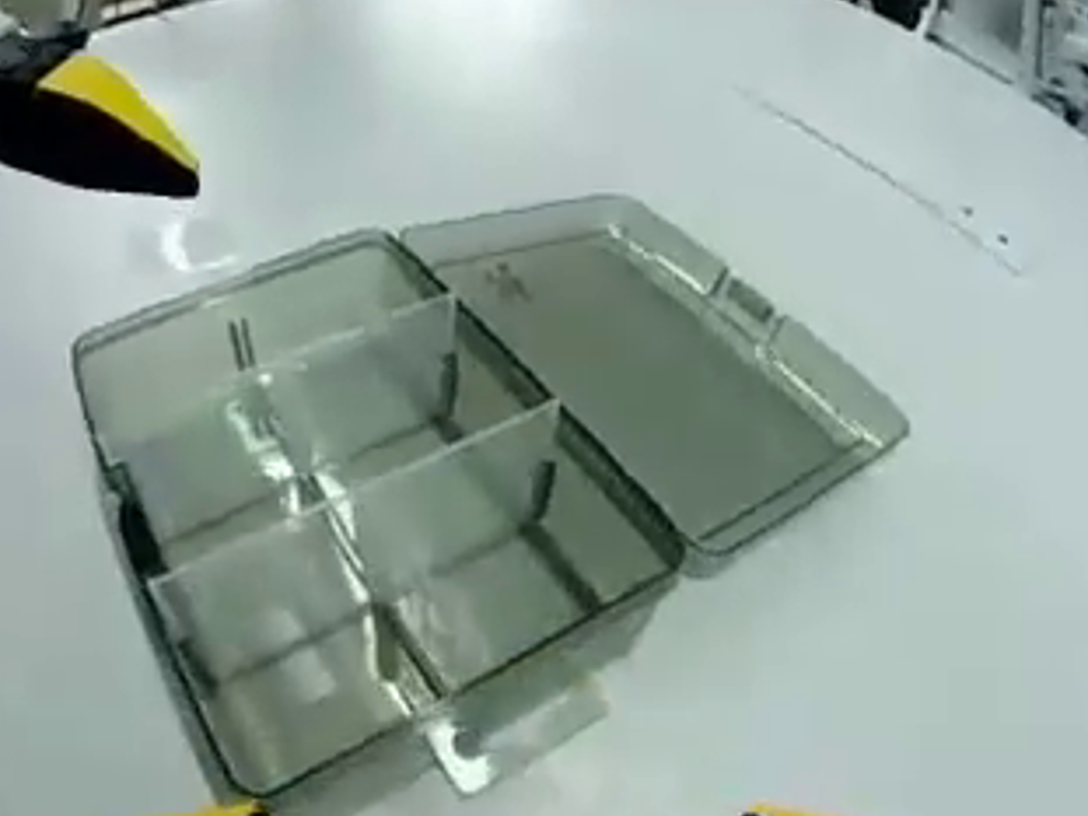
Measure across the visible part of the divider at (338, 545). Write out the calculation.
Real span ~ 11.3 cm
Edge pixels: (168, 632), (557, 434)
Span in pixels = sqrt((557 - 168)**2 + (632 - 434)**2) = 436 px
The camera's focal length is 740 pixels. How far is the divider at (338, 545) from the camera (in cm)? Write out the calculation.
Distance from the camera = focal length * real span / span in pixels = 740 * 11.3 / 436 = 19.2 cm
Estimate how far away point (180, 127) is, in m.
0.411
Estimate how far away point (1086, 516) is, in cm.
24.5
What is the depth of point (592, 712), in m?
0.193
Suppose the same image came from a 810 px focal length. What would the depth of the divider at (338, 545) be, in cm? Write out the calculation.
Distance from the camera = focal length * real span / span in pixels = 810 * 11.3 / 436 = 21.0 cm
